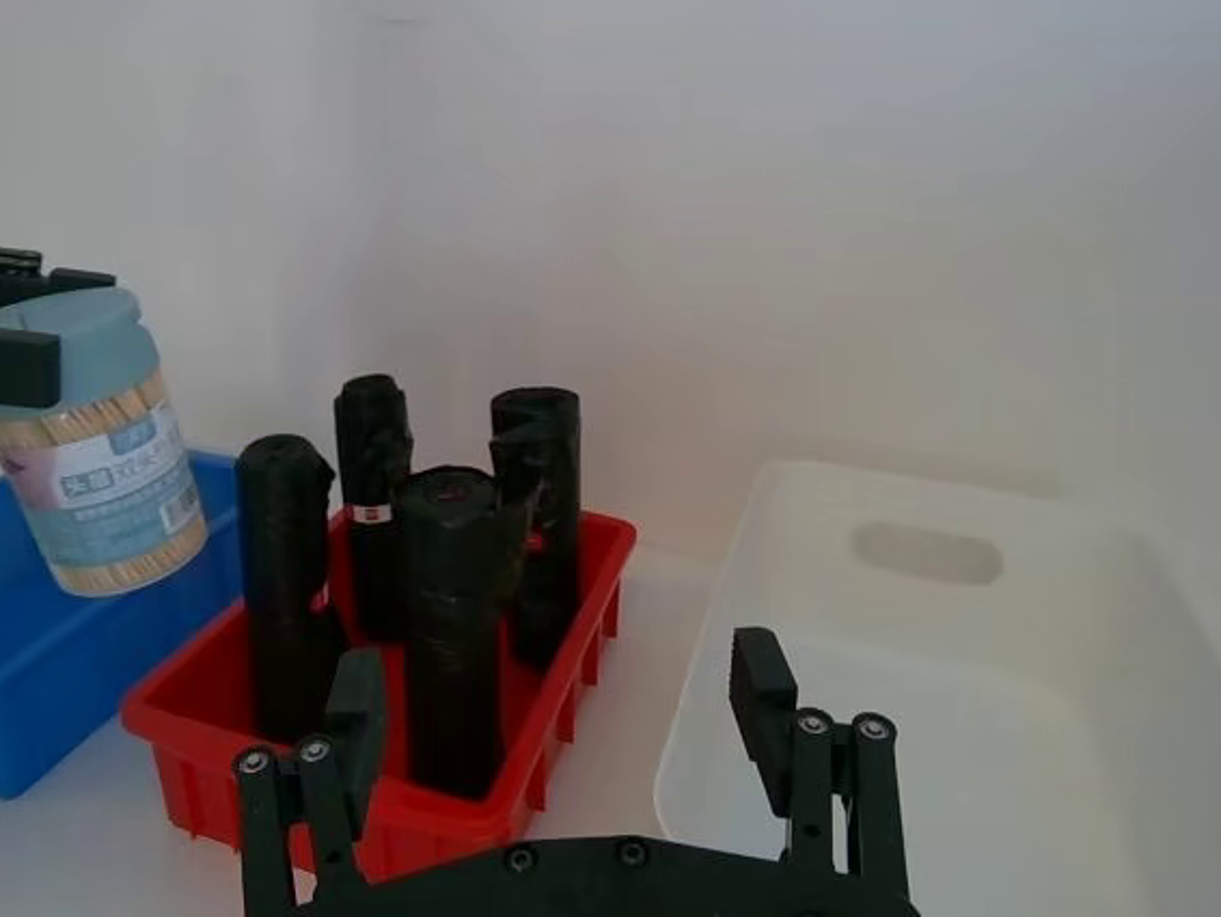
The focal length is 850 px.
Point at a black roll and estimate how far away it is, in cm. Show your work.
Position in the image: (285, 480)
Opposite edges: (244, 592), (325, 586)
Size in the image = √((325 - 244)² + (592 - 586)²) = 81 px
Real size ≈ 3.7 cm
Depth = focal length · real size / size in the image = 850 · 3.7 / 81 = 38.8 cm
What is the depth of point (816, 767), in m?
0.130
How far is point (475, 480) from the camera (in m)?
0.362
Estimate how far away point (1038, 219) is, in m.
0.459
